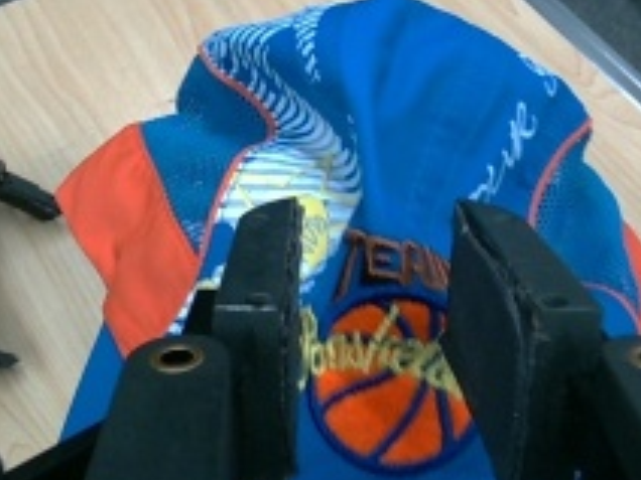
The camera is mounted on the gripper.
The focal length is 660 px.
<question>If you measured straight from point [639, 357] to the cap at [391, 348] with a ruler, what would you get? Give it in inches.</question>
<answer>Roughly 2 inches.</answer>
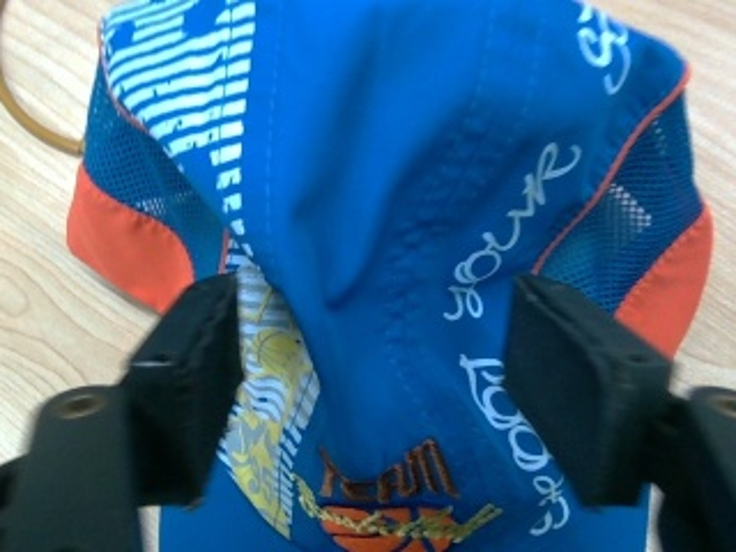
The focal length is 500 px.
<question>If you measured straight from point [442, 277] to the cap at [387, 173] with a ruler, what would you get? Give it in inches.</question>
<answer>Roughly 1 inch.</answer>
